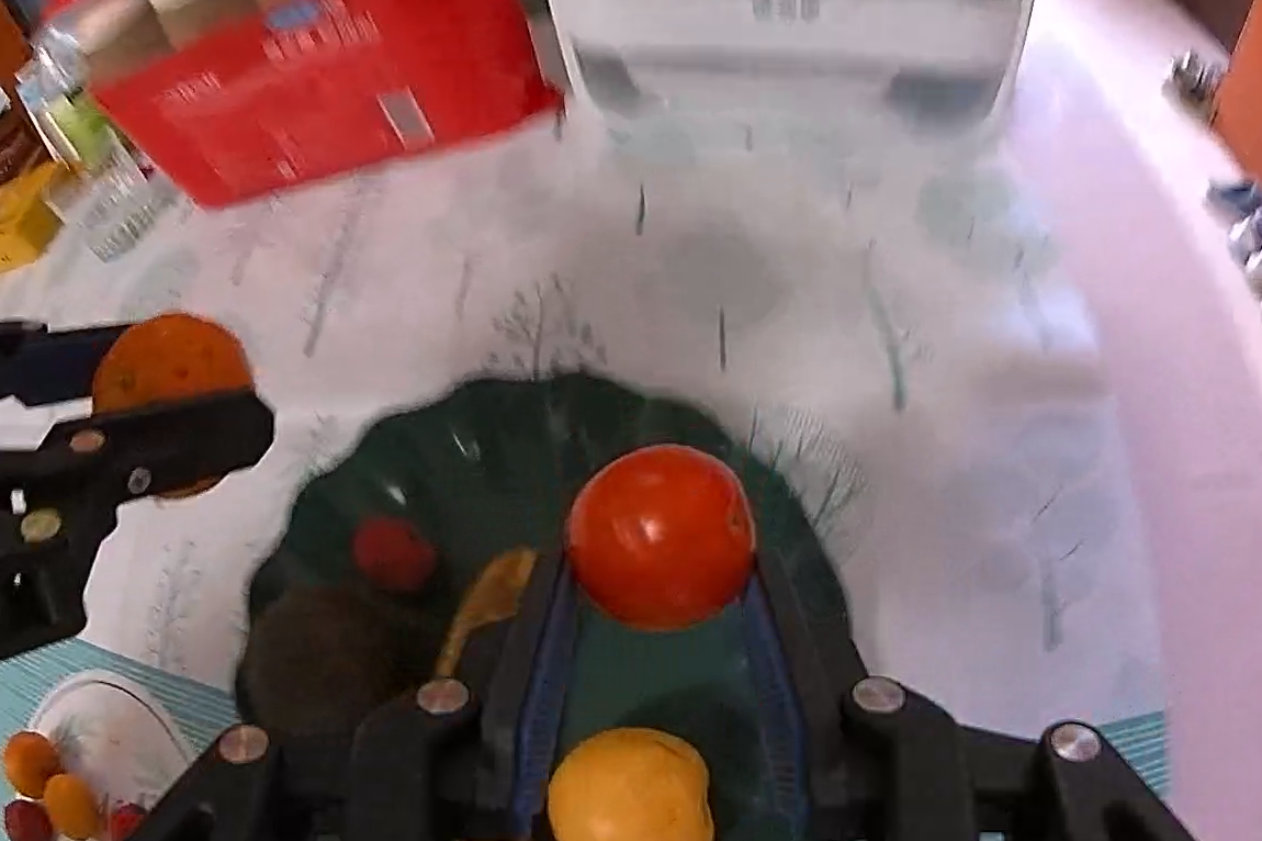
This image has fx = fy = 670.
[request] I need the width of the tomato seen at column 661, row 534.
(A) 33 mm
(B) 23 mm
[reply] (A) 33 mm
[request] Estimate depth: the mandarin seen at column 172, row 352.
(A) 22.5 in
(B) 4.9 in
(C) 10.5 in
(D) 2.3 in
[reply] (B) 4.9 in
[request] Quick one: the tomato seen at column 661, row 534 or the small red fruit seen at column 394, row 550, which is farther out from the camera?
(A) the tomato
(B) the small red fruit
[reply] (B) the small red fruit
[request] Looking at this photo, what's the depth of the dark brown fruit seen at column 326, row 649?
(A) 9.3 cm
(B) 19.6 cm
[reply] (B) 19.6 cm
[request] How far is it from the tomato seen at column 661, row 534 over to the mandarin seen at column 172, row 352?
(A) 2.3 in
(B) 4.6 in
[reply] (B) 4.6 in
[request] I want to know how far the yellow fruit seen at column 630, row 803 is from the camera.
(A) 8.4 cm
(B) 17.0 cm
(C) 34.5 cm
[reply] (B) 17.0 cm
